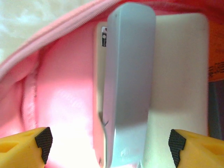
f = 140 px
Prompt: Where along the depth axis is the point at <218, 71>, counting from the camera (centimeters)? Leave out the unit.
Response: 17.6

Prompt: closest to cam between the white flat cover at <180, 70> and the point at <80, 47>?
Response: white flat cover at <180, 70>

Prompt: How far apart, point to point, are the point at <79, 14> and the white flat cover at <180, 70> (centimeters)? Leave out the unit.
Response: 10.7

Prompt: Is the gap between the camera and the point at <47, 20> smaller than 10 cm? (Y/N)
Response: N

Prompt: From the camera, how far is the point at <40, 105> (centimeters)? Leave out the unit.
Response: 15.9

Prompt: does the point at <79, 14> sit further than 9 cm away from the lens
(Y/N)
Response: Y

